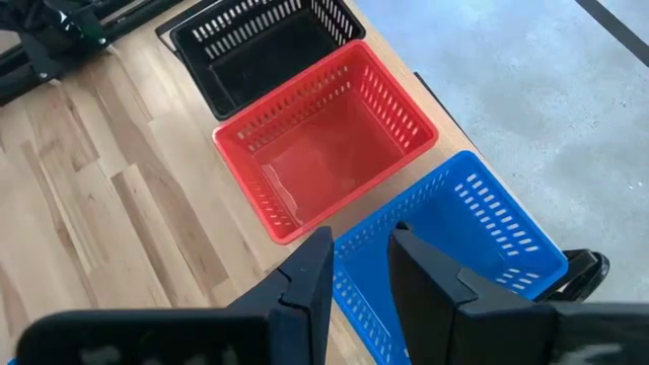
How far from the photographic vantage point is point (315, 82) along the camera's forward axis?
0.298 meters

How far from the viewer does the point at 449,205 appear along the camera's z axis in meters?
0.301

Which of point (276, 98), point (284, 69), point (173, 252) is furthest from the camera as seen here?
point (173, 252)

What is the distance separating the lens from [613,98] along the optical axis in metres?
1.371

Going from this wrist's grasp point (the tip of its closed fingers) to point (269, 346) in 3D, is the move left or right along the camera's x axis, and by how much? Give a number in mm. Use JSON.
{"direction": "left", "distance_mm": 17}

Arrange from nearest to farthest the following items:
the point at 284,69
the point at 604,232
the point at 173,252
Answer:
the point at 284,69 → the point at 173,252 → the point at 604,232

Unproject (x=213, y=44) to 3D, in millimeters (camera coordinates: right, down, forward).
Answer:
(-129, -154, 360)

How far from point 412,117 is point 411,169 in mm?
61

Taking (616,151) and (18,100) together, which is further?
(616,151)

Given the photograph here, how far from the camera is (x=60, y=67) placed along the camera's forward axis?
529mm

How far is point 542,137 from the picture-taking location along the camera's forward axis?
134.5 centimetres

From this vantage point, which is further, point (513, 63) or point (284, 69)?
point (513, 63)

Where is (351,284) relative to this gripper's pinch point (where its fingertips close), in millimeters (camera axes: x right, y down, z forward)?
(7, 69, 175)

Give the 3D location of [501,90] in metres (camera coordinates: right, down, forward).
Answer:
(0.735, -0.399, 1.406)

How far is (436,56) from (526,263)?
1.395 m

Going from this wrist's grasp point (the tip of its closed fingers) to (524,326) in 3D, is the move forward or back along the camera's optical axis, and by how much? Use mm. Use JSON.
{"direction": "back", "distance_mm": 66}

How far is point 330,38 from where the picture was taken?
1.187ft

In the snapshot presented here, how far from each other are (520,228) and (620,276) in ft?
4.453

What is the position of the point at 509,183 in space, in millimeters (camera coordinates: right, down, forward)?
(714, -2, 1304)

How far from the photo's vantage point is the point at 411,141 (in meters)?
0.295

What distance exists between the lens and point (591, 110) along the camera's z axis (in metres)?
1.364

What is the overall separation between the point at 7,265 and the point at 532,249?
675 millimetres

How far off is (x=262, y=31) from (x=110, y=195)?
341mm

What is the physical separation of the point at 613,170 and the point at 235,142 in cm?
157.5

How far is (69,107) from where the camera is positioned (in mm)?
535

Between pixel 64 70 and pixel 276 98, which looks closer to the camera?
pixel 276 98

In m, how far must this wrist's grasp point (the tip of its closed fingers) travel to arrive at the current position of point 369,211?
0.204
